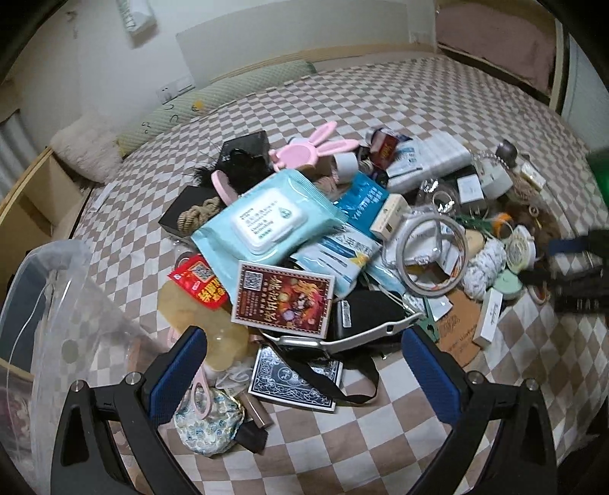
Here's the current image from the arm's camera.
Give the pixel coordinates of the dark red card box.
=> (284, 297)
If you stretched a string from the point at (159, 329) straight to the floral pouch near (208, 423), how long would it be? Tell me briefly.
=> It's about 17.0 centimetres.
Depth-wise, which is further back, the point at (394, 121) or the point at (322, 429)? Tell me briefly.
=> The point at (394, 121) lies farther out.
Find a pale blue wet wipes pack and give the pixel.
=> (267, 217)
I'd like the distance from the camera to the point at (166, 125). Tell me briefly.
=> Close to 71.4 centimetres.
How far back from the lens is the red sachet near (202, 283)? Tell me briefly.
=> The red sachet near (202, 283) sits about 23.0 centimetres away.
